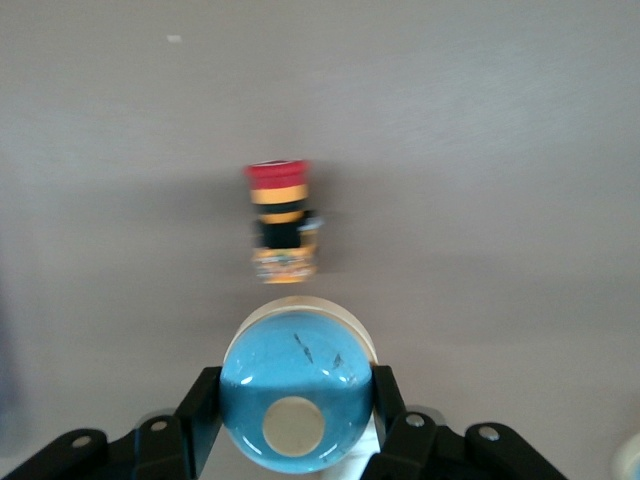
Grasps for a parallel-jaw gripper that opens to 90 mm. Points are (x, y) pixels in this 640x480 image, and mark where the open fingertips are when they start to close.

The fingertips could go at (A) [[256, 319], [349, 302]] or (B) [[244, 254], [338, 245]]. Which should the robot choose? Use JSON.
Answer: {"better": "B", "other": "misses"}

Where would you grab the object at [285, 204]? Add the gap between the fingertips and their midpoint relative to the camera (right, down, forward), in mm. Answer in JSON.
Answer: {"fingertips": [[246, 222], [334, 215]], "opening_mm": 60, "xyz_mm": [-22, -15, 261]}

